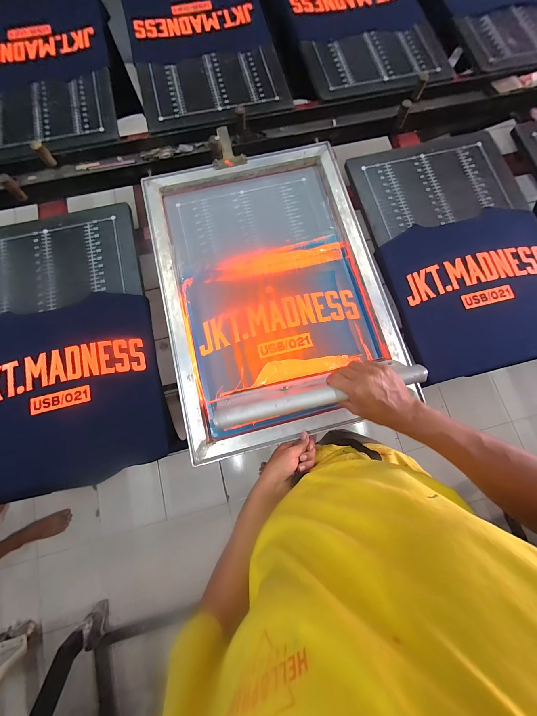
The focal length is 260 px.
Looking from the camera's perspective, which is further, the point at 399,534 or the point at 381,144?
the point at 381,144

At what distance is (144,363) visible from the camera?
54.8 cm

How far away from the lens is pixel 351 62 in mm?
716

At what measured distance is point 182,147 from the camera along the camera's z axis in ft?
2.12

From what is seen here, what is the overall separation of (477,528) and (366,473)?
0.14 m

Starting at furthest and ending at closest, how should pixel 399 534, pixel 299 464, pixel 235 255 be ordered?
pixel 235 255
pixel 299 464
pixel 399 534

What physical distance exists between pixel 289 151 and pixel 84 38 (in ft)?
2.28

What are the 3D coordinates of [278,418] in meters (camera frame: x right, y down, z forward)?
(0.021, 0.122, 0.520)

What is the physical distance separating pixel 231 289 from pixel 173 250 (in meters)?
0.17

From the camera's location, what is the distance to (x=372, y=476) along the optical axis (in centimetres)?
34.0

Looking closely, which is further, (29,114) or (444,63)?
(444,63)

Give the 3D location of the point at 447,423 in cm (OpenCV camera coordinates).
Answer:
(25.2, 9.3, 36.3)

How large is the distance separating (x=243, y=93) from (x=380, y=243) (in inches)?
21.95

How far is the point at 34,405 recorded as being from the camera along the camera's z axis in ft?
1.68

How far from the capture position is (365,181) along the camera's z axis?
641 millimetres

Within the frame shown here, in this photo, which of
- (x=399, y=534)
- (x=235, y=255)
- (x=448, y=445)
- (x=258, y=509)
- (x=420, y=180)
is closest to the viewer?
(x=399, y=534)

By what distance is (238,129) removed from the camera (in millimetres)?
646

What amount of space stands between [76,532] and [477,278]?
1.79 metres

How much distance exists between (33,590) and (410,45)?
238.8 cm

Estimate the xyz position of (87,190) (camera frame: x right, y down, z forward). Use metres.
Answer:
(-0.470, -0.435, 0.669)

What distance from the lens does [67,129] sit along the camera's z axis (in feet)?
2.15

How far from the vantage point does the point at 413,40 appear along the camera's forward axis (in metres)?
0.73

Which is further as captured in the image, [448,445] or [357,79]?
[357,79]
